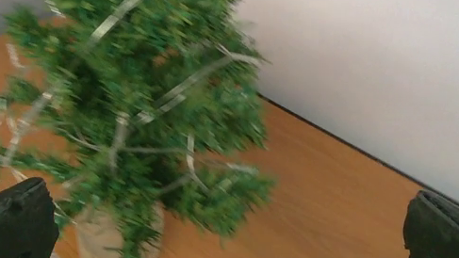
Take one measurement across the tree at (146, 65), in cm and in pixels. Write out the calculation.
True size ≈ 18.8 cm
Endpoints: (10, 14), (260, 108)
Size in the image = √((260 - 10)² + (108 - 14)²) = 267 px
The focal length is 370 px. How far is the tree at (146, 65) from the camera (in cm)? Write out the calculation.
Depth = focal length × true size / size in the image = 370 × 18.8 / 267 = 26.1 cm
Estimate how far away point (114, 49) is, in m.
0.23
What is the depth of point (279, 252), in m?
0.47
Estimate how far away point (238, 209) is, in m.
0.27
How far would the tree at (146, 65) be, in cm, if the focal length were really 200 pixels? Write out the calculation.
Depth = focal length × true size / size in the image = 200 × 18.8 / 267 = 14.1 cm
